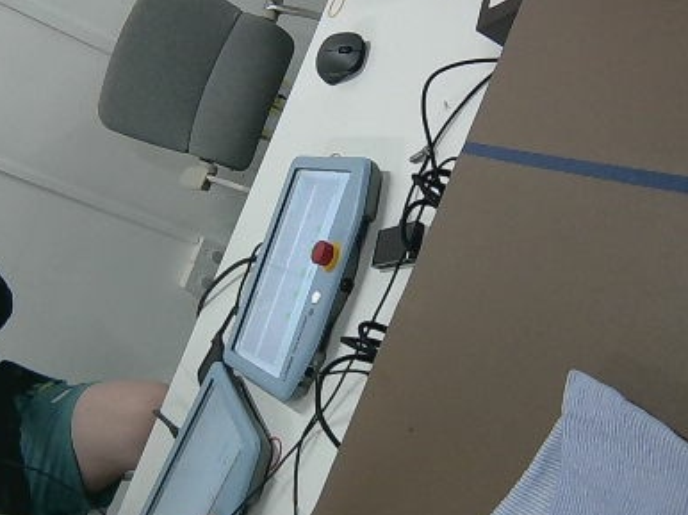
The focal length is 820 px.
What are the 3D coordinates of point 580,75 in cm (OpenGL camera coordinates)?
(16.7, 12.9, -58.0)

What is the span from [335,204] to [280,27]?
1361 mm

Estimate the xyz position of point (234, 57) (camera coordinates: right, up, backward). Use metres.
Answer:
(-0.288, 0.526, -2.161)

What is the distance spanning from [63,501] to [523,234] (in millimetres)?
1272

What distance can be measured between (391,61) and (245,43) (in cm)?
117.6

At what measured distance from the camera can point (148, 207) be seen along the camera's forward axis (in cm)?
251.8

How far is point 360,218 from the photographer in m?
0.947

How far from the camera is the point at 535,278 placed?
1.799ft

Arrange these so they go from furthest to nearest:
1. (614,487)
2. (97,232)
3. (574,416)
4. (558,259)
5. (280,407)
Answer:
(97,232) → (280,407) → (558,259) → (574,416) → (614,487)

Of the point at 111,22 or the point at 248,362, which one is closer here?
the point at 248,362

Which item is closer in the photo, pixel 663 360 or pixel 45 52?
pixel 663 360

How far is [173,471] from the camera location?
1132mm

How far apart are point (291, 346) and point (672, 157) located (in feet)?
1.876

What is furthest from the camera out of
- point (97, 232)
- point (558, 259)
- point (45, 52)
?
point (97, 232)

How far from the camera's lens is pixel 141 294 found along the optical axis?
8.374ft

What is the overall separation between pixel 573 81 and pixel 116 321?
2151 mm

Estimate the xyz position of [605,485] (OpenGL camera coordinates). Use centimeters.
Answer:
(13.8, -12.1, -43.9)

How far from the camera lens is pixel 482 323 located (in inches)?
22.80

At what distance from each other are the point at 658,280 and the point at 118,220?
2198 mm

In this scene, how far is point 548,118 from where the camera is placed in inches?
23.41

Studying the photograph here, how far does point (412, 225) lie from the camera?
856mm

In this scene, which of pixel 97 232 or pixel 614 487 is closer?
pixel 614 487

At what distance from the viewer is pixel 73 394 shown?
5.145 feet
